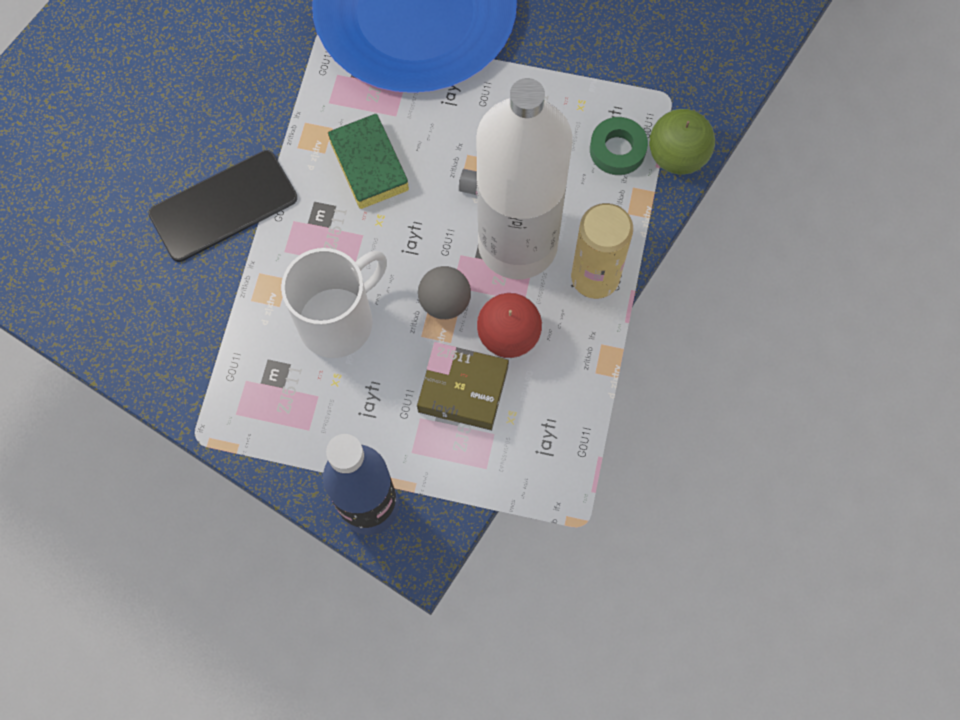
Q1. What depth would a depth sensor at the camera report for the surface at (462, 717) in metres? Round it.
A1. 1.9

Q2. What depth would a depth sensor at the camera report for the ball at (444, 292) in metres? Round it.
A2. 1.2

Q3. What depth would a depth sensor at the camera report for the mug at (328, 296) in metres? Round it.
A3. 1.3

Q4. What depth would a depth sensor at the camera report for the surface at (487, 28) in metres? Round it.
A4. 1.4

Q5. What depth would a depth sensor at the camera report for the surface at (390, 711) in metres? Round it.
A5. 1.9

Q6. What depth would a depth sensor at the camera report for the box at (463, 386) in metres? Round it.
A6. 1.2

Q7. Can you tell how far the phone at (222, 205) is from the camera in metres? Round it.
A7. 1.3

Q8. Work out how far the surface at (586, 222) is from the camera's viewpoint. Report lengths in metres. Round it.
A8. 1.2

